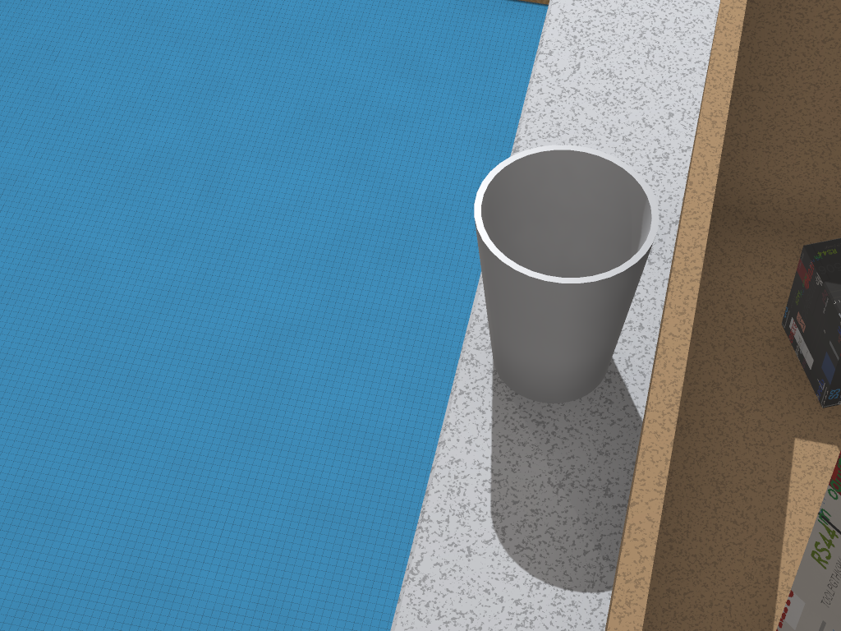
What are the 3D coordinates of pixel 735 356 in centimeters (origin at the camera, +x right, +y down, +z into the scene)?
(14.7, 1.9, 79.0)

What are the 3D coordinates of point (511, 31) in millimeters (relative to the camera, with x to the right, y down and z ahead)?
(121, -379, 2270)

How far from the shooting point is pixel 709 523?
73.5 centimetres

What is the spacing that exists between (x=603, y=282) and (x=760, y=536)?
135 mm

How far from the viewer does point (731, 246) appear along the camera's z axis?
83.2 cm

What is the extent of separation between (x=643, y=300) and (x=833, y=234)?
103mm

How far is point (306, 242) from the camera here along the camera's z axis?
2.04 m

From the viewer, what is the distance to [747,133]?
0.80 metres

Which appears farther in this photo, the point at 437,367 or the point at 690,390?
the point at 437,367

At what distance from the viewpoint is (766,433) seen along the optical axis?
76.4 cm

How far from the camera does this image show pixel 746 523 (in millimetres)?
735

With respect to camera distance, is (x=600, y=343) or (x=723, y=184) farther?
(x=723, y=184)

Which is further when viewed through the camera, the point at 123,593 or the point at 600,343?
the point at 123,593

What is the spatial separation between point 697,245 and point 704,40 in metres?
0.34

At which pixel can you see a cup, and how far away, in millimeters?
(561, 237), 772 millimeters

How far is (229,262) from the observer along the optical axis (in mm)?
2021

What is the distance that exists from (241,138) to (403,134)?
8.10 inches

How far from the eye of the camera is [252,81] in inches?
86.98
